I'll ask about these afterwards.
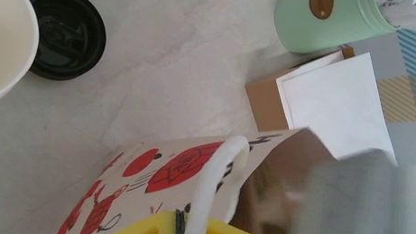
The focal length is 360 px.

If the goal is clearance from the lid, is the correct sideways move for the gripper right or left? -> right
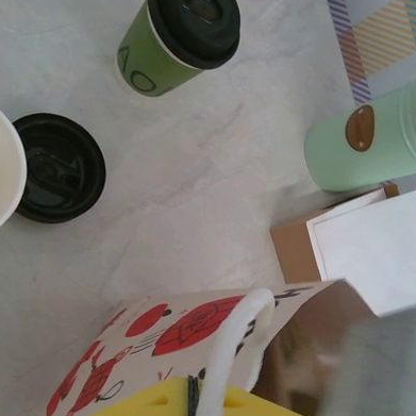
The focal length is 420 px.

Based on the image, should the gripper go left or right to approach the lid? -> left
